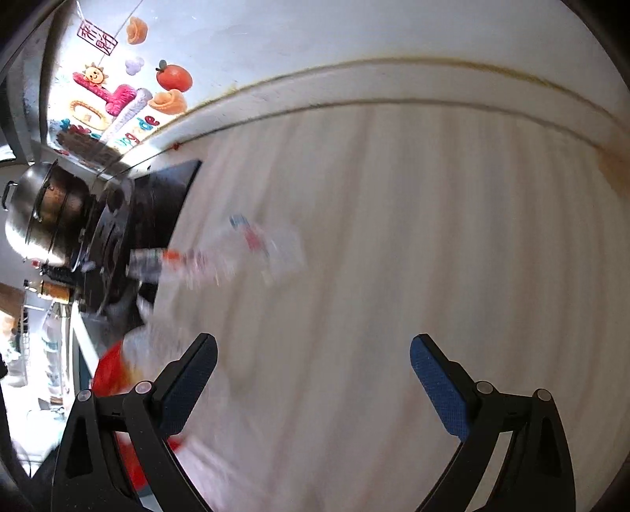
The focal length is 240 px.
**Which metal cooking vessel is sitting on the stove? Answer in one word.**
Pot

**Measure how far the desk seen at (394, 236) and the surface at (436, 203) are from each other. In centimeters, please.**
4.0

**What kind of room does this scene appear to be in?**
A kitchen

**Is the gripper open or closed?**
The gripper is open.

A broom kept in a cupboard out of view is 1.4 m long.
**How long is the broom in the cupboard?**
The broom is 1.4 m long.

**The surface at (399, 114) — depth in centimeters?**
17.9

